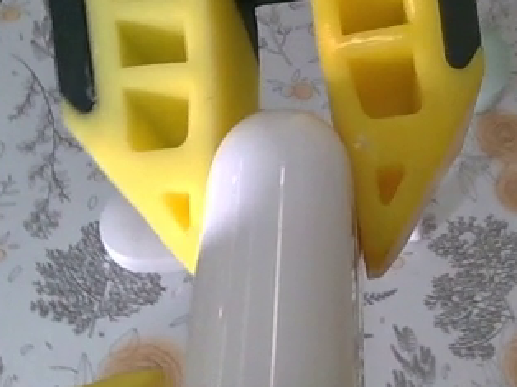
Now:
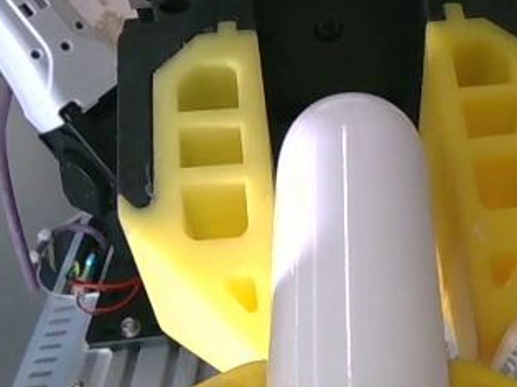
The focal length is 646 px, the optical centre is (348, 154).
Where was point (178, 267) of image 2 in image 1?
moved
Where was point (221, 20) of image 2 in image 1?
moved
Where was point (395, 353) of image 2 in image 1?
moved
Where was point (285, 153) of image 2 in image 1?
moved
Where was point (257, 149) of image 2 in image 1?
moved
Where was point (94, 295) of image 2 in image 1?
out of view
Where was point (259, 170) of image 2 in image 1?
moved
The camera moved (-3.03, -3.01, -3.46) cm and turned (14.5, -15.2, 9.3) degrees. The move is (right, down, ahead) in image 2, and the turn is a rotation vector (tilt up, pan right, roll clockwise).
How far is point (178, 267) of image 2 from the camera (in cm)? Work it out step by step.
In image 1: it moved, so can't triangulate
Depth ~ 9.9 cm
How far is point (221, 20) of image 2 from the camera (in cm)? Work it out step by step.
In image 1: it moved, so can't triangulate
Depth ~ 12.5 cm
